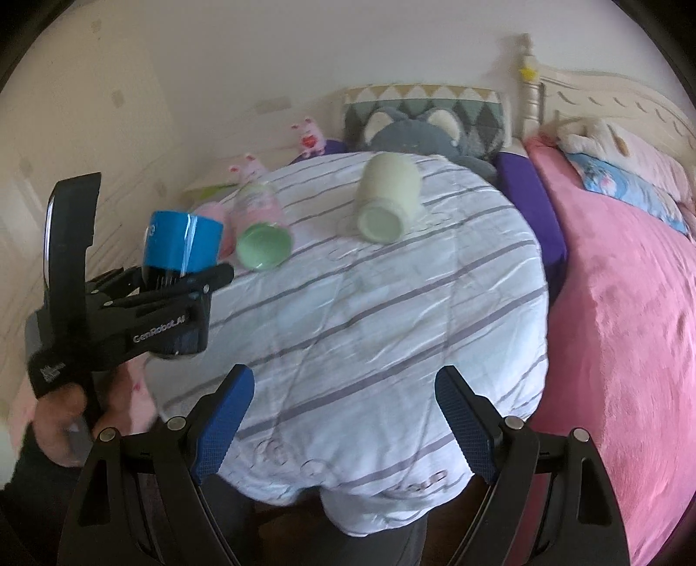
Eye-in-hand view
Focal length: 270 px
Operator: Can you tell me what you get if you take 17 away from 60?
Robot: You get 43.
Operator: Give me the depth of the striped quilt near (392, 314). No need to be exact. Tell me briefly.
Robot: The striped quilt near (392, 314) has a depth from the camera of 23 cm.
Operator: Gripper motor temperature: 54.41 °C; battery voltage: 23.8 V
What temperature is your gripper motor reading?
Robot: 54.41 °C
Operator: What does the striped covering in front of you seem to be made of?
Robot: It seems to be made of soft fabric.
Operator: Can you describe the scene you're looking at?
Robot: I'm looking at a bedroom with a rounded surface under a striped covering, and a few containers lie near its far side. A bed with pillows is on the right, and some stuffed toys sit at the back. On the left, a hand is holding another gripper that grasps a cylindrical container.
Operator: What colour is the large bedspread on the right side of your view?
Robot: The bedspread is pink.
